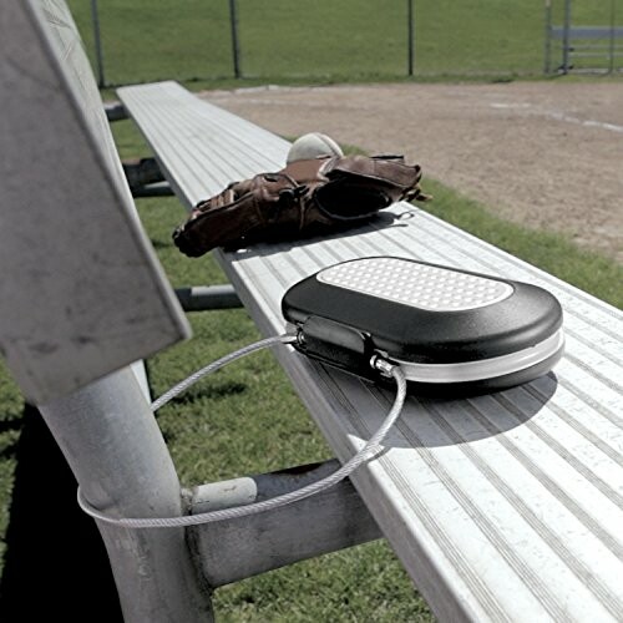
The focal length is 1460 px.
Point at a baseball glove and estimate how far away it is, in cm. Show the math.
Position in the image: (298, 201)
Edges: (173, 233), (420, 171)
Apparent size = sqrt((420 - 173)^2 + (233 - 171)^2) = 255 px
Real size: about 29.5 cm
Depth = focal length * real size / apparent size = 1460 * 29.5 / 255 = 168.9 cm
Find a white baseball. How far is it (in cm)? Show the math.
Position in the image: (313, 147)
Edges: (288, 152), (338, 145)
Apparent size = sqrt((338 - 288)^2 + (152 - 145)^2) = 50 px
Real size: about 6.8 cm
Depth = focal length * real size / apparent size = 1460 * 6.8 / 50 = 198.6 cm
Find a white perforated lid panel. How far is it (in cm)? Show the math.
Position in the image: (416, 283)
Edges: (319, 273), (508, 295)
Apparent size = sqrt((508 - 319)^2 + (295 - 273)^2) = 190 px
Real size: about 16.0 cm
Depth = focal length * real size / apparent size = 1460 * 16.0 / 190 = 122.9 cm
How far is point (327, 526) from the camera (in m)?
1.182
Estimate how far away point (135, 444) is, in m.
1.088
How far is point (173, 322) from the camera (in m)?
0.784
